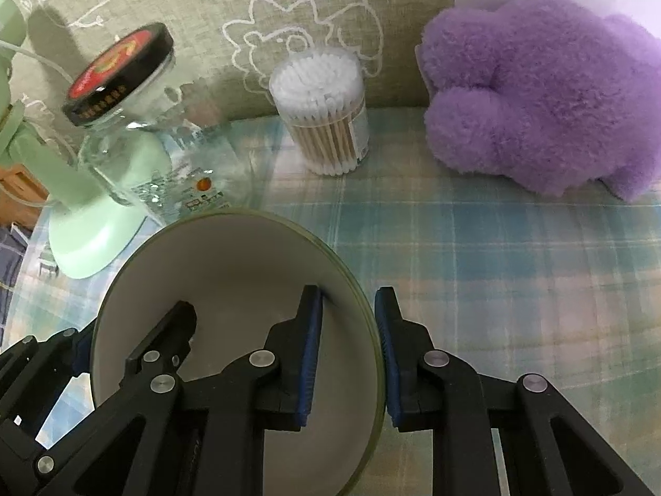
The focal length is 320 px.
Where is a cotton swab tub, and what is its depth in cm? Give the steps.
Position in the image: (327, 117)
Edge pixels: (280, 118), (365, 106)
Span in the image = √((365 - 280)² + (118 - 106)²) = 86 px
Physical span ≈ 5.2 cm
Distance = focal length · physical span / span in the image = 320 · 5.2 / 86 = 19.3 cm
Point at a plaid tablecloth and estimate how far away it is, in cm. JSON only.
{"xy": [506, 254], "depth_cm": 18.1}
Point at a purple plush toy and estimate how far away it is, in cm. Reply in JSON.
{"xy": [554, 92], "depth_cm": 14.9}
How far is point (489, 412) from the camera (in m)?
0.06
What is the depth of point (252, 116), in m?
0.29
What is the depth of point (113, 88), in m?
0.11
